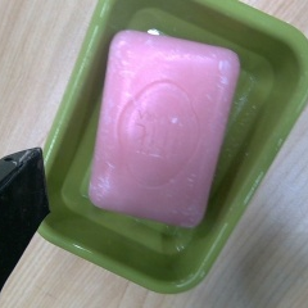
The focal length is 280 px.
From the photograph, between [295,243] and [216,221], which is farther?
[295,243]

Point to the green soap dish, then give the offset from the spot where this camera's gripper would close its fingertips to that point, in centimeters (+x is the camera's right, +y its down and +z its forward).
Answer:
(290, 83), offset (4.6, -3.1, 0.1)

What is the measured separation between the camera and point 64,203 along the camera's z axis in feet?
0.47

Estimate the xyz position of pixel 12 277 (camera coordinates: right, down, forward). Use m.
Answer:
(-0.092, 0.080, 0.179)

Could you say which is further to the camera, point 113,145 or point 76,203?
point 76,203

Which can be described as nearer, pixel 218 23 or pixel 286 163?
pixel 218 23

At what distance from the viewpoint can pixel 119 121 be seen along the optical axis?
11.0 cm

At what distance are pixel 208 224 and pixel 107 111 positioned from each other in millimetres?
70

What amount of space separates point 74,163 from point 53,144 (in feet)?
0.08

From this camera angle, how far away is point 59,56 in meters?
0.15

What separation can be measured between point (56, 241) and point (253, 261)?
4.29 inches

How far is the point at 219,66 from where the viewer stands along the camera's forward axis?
104 millimetres

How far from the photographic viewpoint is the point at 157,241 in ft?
0.50

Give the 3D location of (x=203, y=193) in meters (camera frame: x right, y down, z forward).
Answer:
(0.020, 0.016, 0.114)

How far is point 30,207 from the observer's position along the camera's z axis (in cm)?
8.2

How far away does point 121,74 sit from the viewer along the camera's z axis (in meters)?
0.11

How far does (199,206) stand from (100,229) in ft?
0.18

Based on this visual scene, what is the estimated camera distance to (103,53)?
0.12 meters
